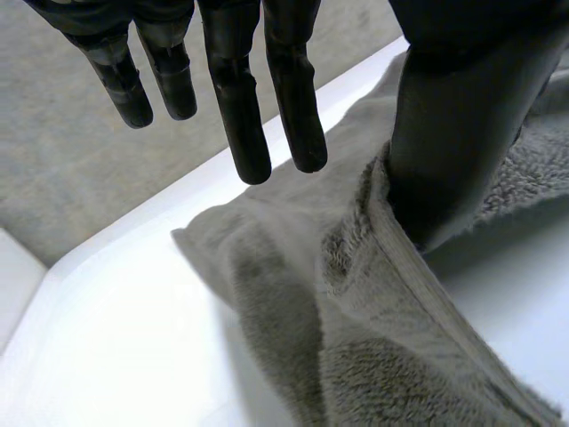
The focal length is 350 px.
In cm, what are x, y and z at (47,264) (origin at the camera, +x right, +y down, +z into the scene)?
(-43.5, 8.8, 63.2)

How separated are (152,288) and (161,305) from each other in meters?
0.041

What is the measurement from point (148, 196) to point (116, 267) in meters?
0.222

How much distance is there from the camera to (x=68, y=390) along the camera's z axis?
307mm

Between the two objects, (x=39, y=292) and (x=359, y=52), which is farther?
(x=359, y=52)

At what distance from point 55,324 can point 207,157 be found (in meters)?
0.380

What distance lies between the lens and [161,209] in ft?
1.906

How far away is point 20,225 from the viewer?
0.606m

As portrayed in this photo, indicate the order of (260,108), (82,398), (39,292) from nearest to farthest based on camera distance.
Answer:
1. (82,398)
2. (39,292)
3. (260,108)

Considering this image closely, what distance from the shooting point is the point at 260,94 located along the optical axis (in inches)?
26.78

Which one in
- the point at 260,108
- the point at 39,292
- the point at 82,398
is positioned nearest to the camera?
the point at 82,398

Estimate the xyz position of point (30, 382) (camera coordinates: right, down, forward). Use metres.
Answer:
(-0.253, 0.165, 0.344)

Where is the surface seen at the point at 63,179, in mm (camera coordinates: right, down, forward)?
(-389, -65, 607)

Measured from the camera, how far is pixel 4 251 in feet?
1.813

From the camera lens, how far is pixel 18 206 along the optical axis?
596 millimetres

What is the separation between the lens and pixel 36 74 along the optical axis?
547 mm

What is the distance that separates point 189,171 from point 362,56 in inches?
16.86

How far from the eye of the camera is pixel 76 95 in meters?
0.575

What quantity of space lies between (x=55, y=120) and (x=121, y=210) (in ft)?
0.602

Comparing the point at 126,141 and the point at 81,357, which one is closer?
the point at 81,357

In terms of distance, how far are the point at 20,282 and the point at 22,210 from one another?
5.33 inches

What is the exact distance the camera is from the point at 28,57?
537 mm

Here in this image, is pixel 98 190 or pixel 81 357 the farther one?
pixel 98 190
